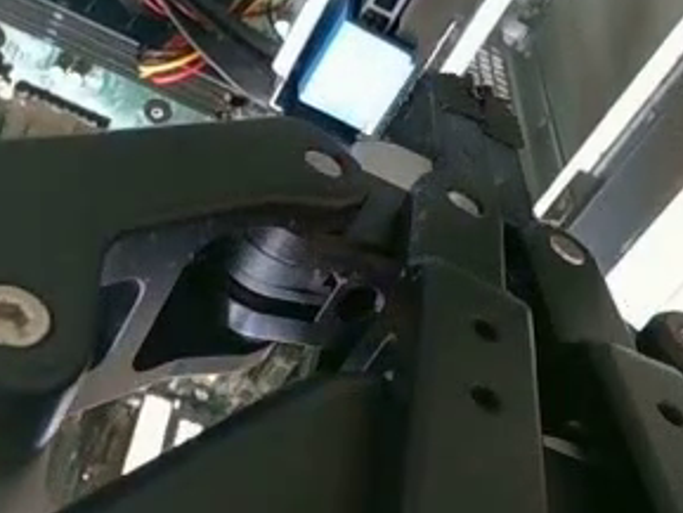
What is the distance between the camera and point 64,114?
1.376 ft

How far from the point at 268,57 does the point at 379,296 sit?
0.743 feet

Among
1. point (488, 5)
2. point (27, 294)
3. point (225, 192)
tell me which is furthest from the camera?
point (488, 5)

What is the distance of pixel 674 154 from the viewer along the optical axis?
232 mm

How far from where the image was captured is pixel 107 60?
0.395m

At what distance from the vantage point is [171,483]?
0.070 m

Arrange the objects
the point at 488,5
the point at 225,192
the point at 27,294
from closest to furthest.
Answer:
the point at 27,294
the point at 225,192
the point at 488,5

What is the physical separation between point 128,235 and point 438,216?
4.4 cm

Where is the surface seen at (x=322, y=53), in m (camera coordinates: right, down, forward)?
(-0.005, -0.053, 0.244)

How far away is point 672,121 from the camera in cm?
22.6

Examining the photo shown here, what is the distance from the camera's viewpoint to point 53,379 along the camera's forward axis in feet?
0.230

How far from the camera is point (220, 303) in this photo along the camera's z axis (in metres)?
0.111

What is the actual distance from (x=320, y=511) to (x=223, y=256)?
0.140ft

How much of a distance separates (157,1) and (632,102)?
0.568ft

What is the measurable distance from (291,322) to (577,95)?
0.770 ft

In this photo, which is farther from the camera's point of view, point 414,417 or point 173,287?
point 173,287

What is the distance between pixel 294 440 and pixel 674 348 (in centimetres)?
5.8

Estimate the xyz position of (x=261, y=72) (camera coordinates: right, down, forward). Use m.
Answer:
(-0.027, -0.064, 0.322)

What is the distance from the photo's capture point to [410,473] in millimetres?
71

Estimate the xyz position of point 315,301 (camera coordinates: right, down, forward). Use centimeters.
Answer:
(-0.3, 0.5, 11.2)

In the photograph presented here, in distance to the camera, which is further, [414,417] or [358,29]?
[358,29]

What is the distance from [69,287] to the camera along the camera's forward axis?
0.255 ft
